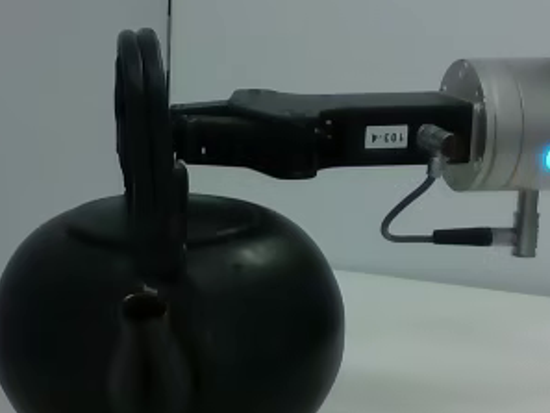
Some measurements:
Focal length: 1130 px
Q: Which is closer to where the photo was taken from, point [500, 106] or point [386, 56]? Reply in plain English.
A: I'd say point [500, 106].
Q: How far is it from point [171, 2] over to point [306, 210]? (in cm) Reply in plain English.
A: approx 20.9 cm
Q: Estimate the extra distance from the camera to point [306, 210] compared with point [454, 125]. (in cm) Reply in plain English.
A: 48.9 cm.
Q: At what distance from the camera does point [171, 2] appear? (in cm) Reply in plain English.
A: Roughly 95.7 cm from the viewpoint.
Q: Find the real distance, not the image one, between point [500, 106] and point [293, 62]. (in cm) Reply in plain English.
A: ~48.1 cm
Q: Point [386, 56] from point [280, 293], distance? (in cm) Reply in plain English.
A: It comes to 55.3 cm.
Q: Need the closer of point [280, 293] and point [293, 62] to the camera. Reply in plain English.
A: Closer: point [280, 293]
